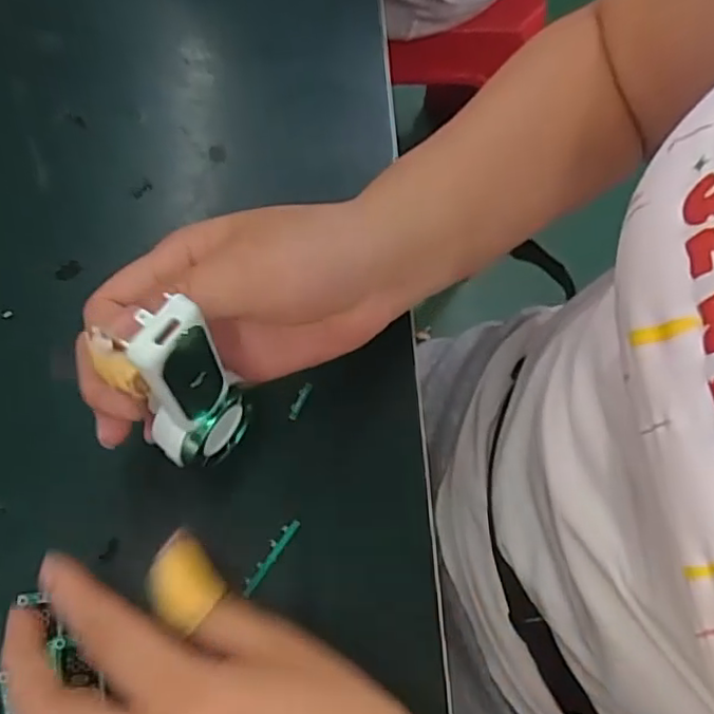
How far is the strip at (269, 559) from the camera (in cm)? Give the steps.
Opposite edges: (296, 519), (244, 596)
Real span ≈ 3.9 cm
Span in pixels = √((296 − 244)² + (596 − 519)²) = 93 px
Focal length ≈ 670 px
Depth = focal length × real span / span in pixels = 670 × 3.9 / 93 = 28.1 cm
